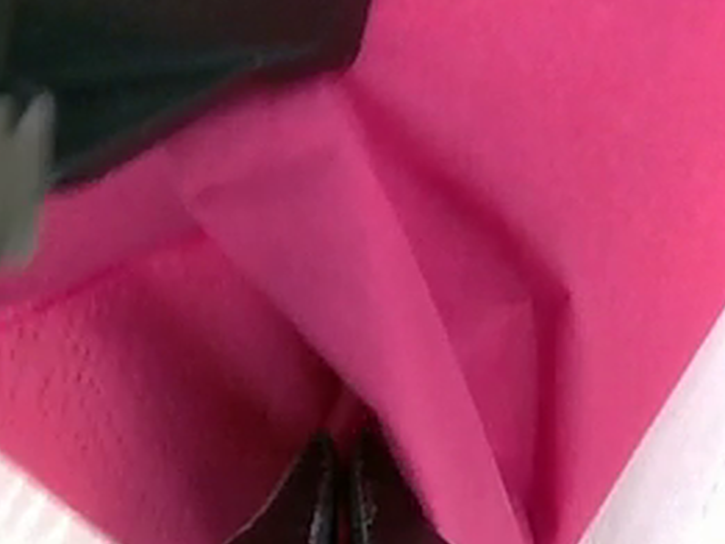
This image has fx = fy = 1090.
**Question:** Camera-to-spot at (40,287) range in cm?
**Answer:** About 14.6 centimeters.

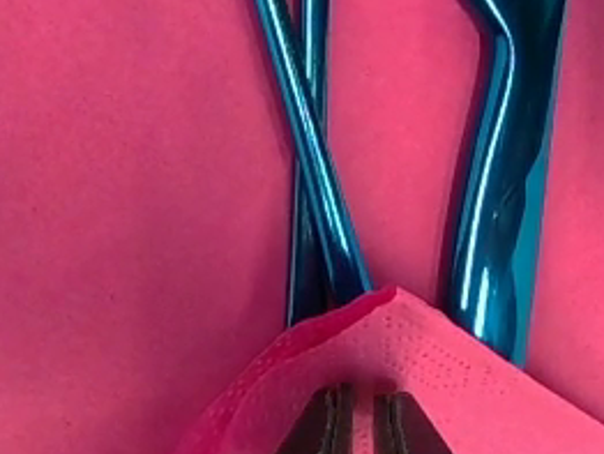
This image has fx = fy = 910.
**Question:** Camera-to-spot at (104,125) range in cm?
**Answer:** About 14.0 centimeters.

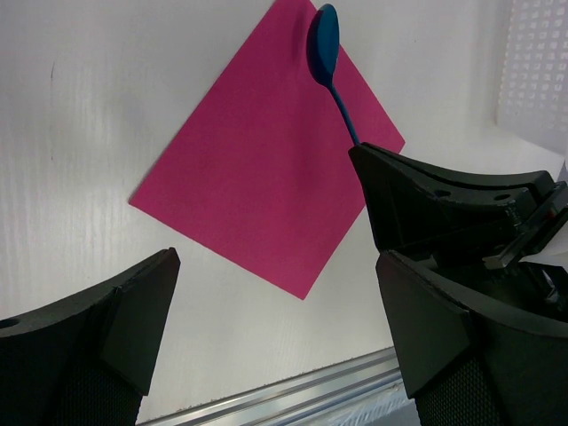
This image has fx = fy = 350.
**Question:** Camera-to-spot at (545,123) range in cm?
**Answer:** About 39.7 centimeters.

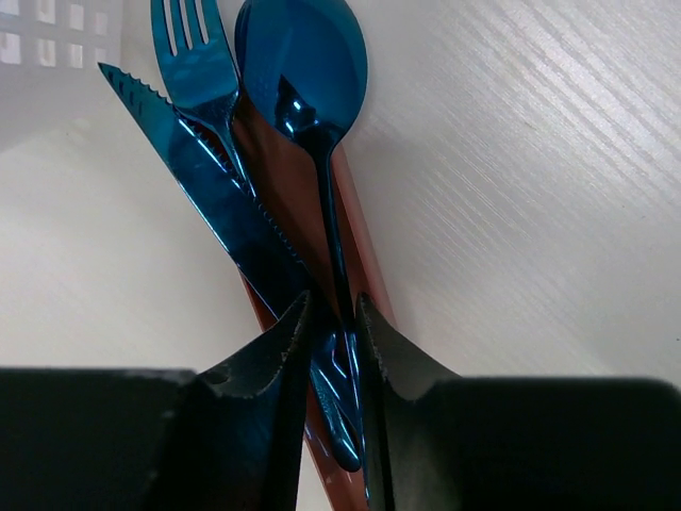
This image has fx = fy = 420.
**Question:** Camera-to-spot at (545,29) range in cm?
**Answer:** About 12.3 centimeters.

